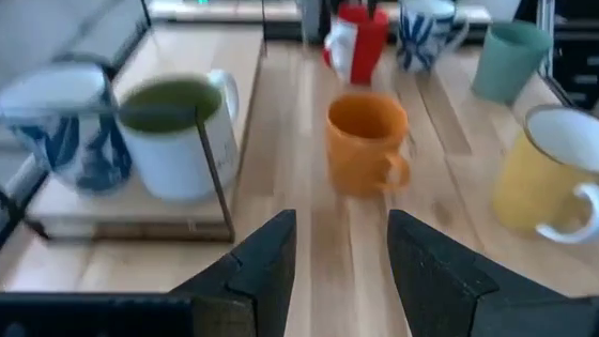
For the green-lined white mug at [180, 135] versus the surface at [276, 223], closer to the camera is the surface at [276, 223].
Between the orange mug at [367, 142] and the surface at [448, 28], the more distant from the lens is the surface at [448, 28].
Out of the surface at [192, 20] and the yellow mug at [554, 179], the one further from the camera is the surface at [192, 20].
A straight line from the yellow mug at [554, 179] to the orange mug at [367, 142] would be 170 mm long.
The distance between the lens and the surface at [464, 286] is 62 mm.
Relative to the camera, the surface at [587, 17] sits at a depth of 777 mm.
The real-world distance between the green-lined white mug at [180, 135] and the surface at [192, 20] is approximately 520 mm.
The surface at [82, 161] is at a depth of 308 mm.
